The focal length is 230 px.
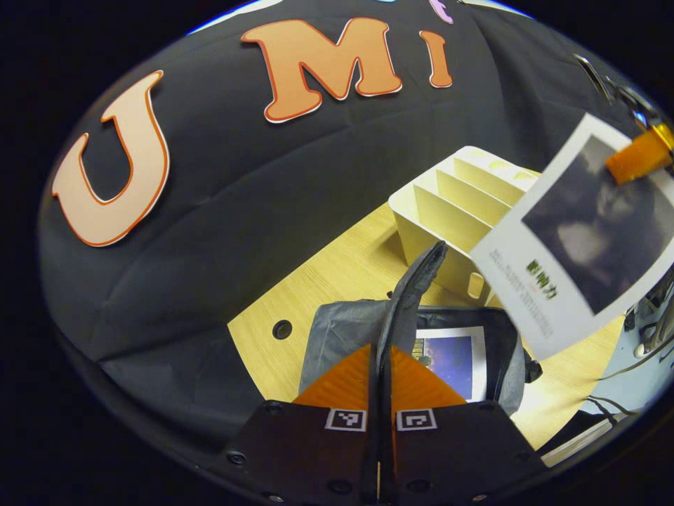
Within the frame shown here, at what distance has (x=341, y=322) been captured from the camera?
0.43 m

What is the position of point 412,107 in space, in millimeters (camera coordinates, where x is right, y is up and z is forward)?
(180, 445, 457)

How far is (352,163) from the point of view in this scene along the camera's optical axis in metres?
0.53

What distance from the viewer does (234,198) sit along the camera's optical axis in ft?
1.36

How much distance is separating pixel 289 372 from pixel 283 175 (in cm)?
49.3

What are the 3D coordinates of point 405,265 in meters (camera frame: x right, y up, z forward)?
(0.170, -0.035, 0.539)

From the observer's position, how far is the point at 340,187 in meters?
0.56

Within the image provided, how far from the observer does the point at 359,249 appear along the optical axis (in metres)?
0.63

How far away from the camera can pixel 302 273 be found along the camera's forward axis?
64.2 centimetres

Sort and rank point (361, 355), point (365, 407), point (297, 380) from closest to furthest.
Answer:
point (365, 407)
point (361, 355)
point (297, 380)

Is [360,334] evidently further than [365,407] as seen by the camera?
Yes

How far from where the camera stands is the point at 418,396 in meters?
0.07

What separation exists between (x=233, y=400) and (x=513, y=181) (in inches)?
41.38

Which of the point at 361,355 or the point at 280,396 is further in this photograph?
the point at 280,396

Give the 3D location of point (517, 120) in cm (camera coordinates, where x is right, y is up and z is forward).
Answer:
(76.2, 69.7, 57.9)

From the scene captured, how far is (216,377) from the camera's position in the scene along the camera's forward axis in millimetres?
536

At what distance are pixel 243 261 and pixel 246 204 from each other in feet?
0.52

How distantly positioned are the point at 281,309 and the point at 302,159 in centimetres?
42.6

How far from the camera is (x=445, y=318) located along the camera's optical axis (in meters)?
0.35

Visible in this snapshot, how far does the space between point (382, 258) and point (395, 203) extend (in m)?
0.20

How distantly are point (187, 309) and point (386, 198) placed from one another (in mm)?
697

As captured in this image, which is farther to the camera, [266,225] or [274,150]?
[266,225]

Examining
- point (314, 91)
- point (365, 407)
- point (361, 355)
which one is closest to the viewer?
point (365, 407)
